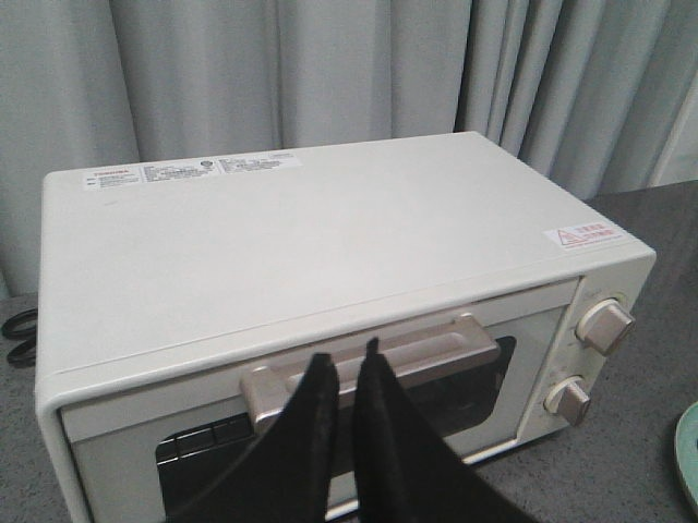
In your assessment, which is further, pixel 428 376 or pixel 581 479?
pixel 581 479

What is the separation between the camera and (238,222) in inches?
12.86

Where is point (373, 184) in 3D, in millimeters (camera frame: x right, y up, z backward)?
(17, 40, -385)

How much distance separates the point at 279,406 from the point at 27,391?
324mm

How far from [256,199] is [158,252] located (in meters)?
0.079

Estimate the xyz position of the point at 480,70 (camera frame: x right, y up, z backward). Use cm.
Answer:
(15.7, 20.3, -64.8)

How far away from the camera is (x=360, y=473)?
0.319ft

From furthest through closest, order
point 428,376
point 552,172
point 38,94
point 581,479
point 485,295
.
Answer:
point 552,172, point 38,94, point 581,479, point 485,295, point 428,376

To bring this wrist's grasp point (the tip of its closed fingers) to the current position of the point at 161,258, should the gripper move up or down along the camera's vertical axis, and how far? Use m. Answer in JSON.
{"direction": "up", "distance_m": 0.023}

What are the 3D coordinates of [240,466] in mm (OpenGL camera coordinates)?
(-14, -30, -71)

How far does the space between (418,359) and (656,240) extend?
602 millimetres

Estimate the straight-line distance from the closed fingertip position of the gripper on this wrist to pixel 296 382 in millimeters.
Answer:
138

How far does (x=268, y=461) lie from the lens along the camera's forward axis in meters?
0.072

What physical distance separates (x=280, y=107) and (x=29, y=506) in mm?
425

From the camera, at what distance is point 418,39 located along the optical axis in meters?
0.610

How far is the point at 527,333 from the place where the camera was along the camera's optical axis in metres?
0.339

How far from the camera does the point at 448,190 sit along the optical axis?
390mm

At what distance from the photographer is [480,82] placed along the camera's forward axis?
2.152 ft

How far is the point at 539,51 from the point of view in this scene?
682mm

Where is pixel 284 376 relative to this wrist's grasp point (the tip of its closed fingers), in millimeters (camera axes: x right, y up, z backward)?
(-30, -31, -135)

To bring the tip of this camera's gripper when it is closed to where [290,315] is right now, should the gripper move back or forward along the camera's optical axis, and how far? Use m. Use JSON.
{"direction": "forward", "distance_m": 0.146}

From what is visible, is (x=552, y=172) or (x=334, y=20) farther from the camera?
(x=552, y=172)

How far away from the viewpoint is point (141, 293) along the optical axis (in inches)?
10.45

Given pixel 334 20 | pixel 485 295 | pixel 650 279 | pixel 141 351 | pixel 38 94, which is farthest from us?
pixel 650 279

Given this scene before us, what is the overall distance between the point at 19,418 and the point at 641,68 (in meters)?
0.827

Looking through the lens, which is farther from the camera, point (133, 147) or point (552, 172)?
point (552, 172)

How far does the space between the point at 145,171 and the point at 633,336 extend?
50.8 centimetres
